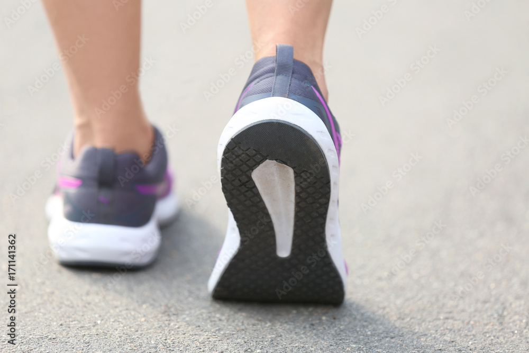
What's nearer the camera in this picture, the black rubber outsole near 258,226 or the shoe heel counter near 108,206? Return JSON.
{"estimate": "black rubber outsole"}
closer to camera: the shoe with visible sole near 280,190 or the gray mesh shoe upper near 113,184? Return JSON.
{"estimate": "shoe with visible sole"}
